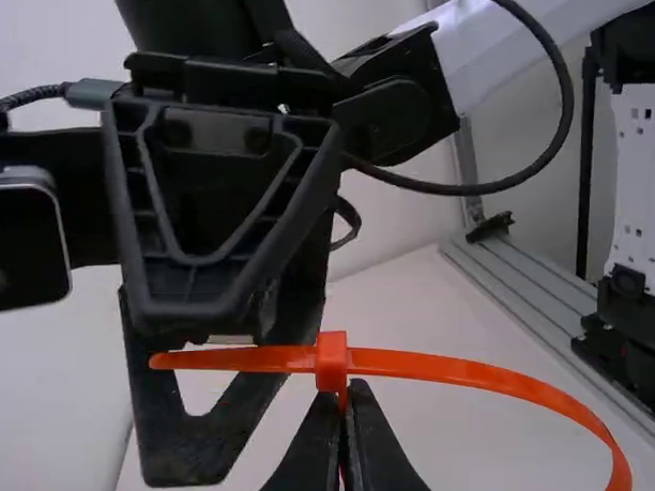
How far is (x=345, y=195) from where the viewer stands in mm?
887

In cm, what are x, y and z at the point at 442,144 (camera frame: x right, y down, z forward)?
(24.3, -21.2, 87.6)

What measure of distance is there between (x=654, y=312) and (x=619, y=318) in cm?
4.3

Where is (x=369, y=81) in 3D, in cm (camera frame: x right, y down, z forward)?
(2.1, -8.3, 21.2)

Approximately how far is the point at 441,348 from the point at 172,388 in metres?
0.622

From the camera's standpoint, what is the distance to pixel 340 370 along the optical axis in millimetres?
81

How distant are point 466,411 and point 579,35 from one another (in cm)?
46.3

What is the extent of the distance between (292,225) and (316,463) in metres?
0.051

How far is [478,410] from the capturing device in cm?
54.6

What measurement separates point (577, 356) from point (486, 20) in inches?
19.20

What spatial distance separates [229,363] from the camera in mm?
93

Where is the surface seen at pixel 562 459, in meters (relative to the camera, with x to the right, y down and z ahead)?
(0.266, 0.242, 0.455)

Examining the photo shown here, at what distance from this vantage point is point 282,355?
9.1 centimetres

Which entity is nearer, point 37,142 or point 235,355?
point 235,355

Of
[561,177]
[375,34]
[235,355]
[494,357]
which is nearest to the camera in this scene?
[235,355]

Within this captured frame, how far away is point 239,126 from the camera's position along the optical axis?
0.121 m

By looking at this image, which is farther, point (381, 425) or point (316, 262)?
point (316, 262)

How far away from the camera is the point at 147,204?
0.307 feet

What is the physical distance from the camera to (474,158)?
874mm

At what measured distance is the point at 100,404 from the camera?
696mm

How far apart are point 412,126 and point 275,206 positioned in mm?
138

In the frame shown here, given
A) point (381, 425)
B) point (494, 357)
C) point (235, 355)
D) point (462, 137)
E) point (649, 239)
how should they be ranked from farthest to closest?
point (462, 137)
point (494, 357)
point (649, 239)
point (235, 355)
point (381, 425)

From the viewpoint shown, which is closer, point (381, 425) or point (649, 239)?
point (381, 425)
